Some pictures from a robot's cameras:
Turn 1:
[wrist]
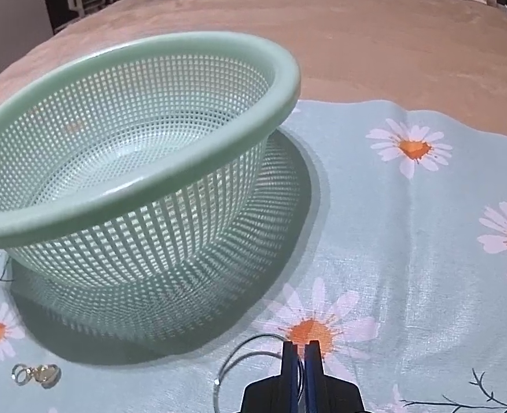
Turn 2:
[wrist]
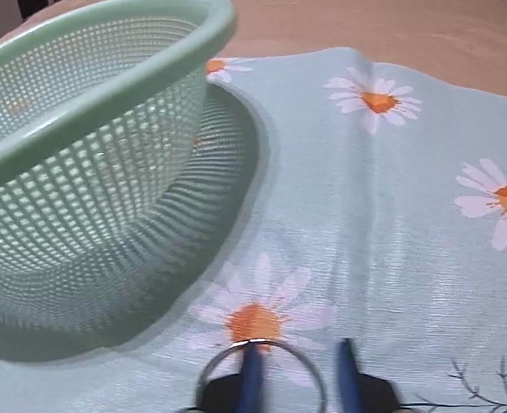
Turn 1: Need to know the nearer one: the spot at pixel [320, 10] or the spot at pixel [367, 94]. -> spot at pixel [367, 94]
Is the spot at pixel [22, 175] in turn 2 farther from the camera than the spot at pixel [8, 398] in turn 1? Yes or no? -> No
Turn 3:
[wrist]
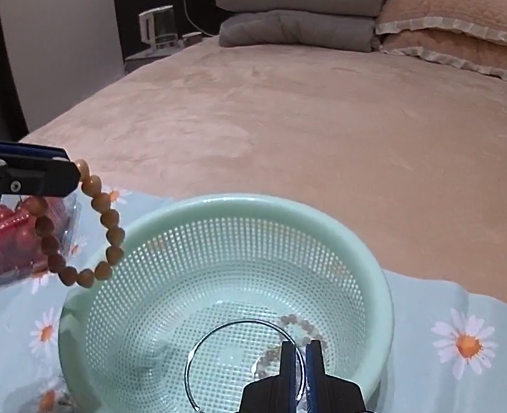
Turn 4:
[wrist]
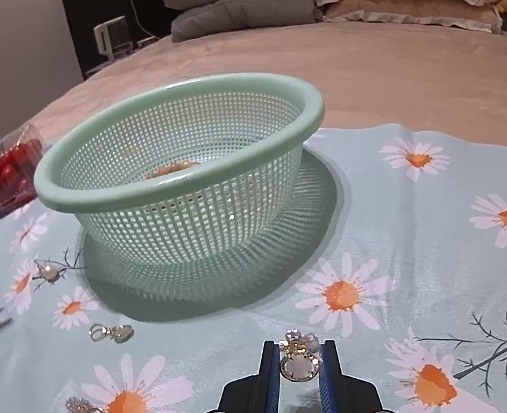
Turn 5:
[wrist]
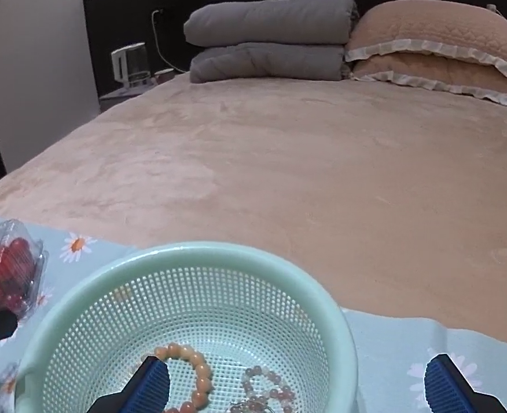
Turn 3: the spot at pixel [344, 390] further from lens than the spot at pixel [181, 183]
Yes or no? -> No
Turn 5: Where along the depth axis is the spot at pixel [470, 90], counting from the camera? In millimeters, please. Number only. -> 1025
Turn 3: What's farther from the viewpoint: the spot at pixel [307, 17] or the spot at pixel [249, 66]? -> spot at pixel [307, 17]
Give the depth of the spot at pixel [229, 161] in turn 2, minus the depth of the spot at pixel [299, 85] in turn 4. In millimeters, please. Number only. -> -84
